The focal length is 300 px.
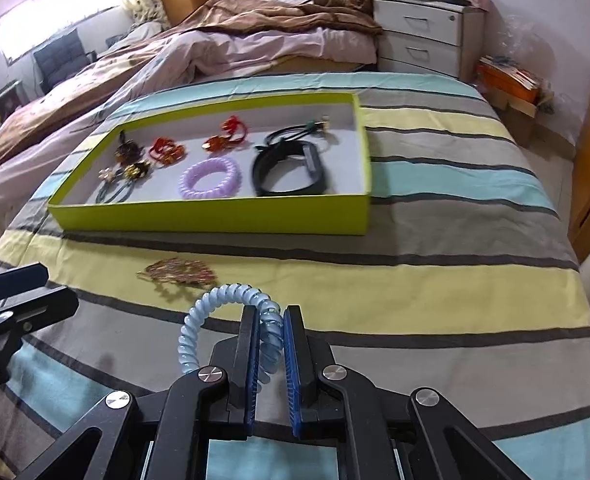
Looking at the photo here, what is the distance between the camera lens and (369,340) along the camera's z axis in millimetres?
144

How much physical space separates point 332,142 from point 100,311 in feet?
0.763

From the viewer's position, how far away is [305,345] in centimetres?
9.3

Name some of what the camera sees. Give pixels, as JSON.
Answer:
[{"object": "light-blue coil tie", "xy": [217, 318]}]

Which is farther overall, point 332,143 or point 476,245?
point 332,143

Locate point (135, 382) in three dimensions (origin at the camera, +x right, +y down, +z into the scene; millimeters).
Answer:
(-87, 80, 136)

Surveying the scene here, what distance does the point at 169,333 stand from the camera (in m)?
0.157

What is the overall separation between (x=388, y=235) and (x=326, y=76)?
284mm

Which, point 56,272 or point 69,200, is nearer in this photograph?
point 56,272

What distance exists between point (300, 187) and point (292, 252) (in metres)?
0.059

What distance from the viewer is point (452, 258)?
0.550 ft

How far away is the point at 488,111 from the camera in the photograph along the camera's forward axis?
28.6 cm

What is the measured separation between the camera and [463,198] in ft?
0.645

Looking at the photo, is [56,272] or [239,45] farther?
[239,45]

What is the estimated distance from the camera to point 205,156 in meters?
0.267

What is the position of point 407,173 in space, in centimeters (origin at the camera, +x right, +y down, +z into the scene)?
(9.0, -5.2, 22.2)

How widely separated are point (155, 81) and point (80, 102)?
29.3 cm

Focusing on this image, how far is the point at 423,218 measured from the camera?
190 mm
